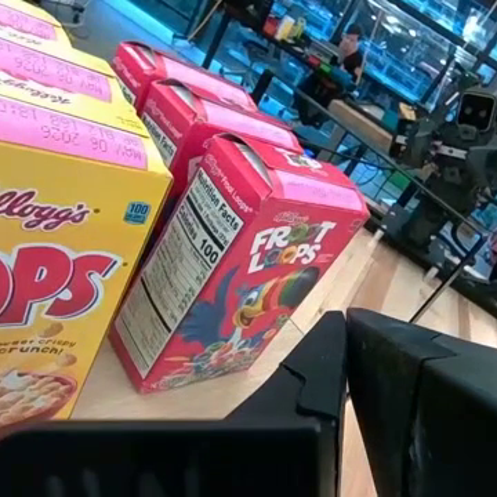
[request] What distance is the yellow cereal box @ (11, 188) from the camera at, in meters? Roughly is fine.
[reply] Estimated at 0.11 meters.
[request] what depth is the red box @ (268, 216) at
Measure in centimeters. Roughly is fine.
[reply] Depth: 17 centimeters.
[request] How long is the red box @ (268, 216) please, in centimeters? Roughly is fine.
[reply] Maybe 13 centimeters.
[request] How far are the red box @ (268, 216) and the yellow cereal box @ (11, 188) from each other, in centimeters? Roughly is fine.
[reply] About 8 centimeters.
